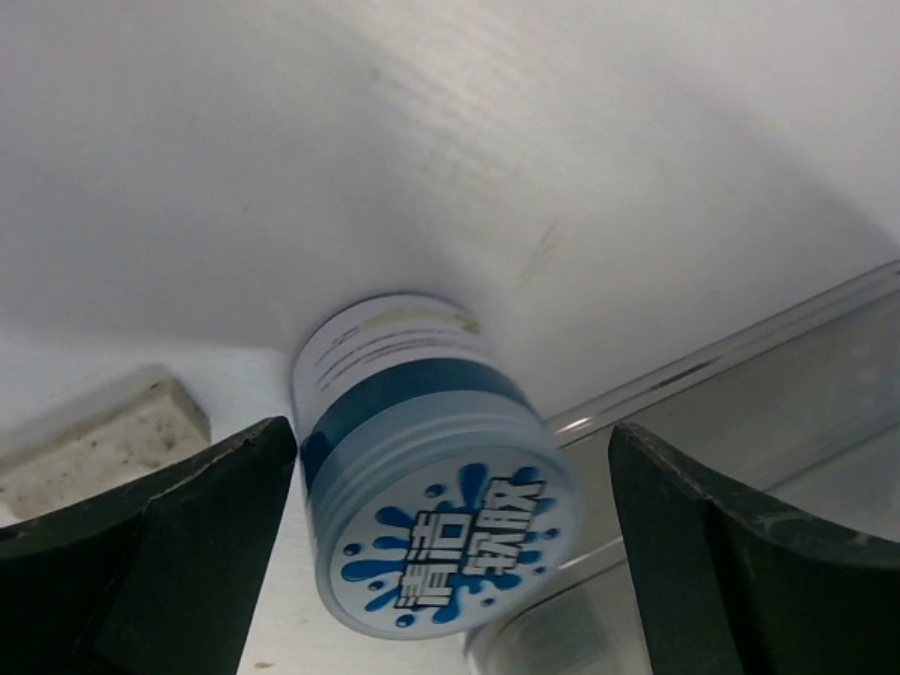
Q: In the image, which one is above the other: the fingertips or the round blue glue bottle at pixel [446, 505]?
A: The fingertips
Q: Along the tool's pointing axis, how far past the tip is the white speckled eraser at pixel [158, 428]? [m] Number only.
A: 0.01
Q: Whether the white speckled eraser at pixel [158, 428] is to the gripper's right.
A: No
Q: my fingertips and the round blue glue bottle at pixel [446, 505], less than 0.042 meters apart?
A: Yes
